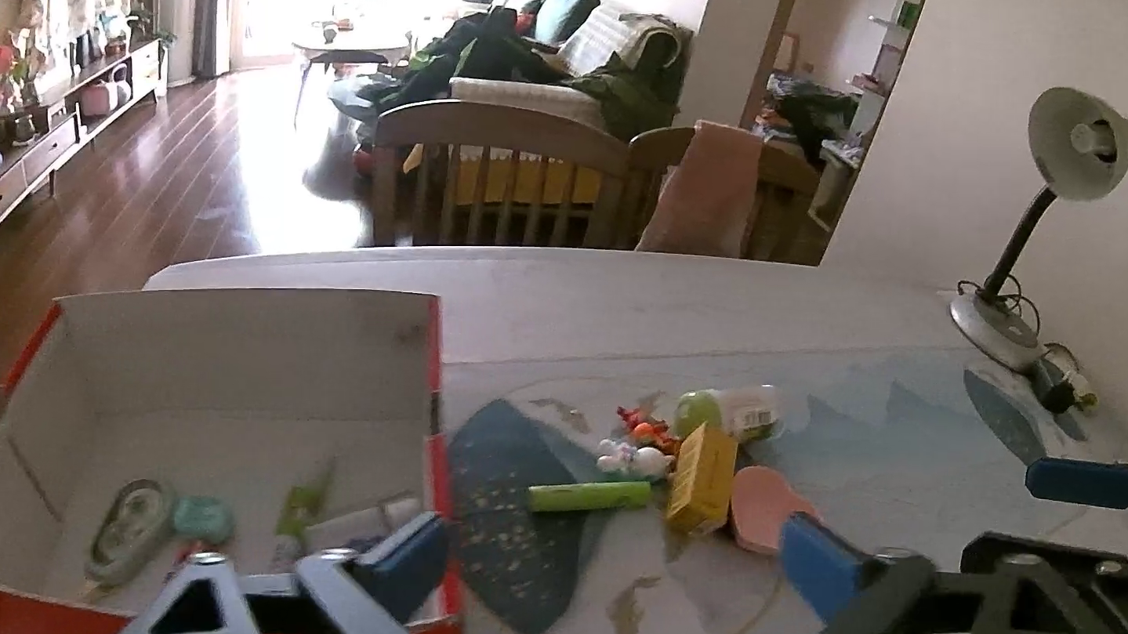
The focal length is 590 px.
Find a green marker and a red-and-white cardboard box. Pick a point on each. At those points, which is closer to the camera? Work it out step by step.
Green marker: pixel (589, 497), depth ≈ 37.4 cm
Red-and-white cardboard box: pixel (231, 344), depth ≈ 32.0 cm
Comparison: 32.0 < 37.4
Closer to the camera: red-and-white cardboard box
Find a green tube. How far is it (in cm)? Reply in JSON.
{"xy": [298, 516], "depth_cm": 30.3}
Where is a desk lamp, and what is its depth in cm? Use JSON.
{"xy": [1078, 156], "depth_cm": 50.0}
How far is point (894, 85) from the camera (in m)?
1.12
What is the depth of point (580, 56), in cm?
218.1
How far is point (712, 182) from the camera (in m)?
1.13
